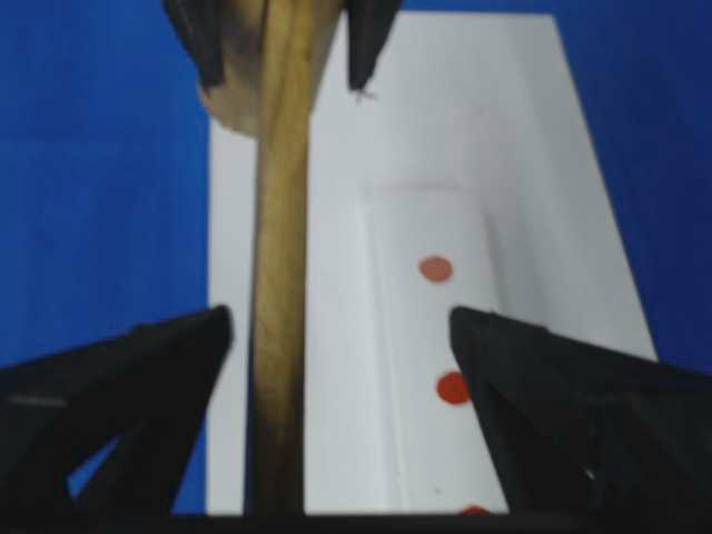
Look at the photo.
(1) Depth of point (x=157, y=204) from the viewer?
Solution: around 378 mm
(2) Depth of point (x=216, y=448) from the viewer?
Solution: around 325 mm
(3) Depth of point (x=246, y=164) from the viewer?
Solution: around 396 mm
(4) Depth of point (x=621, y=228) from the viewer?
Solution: around 393 mm
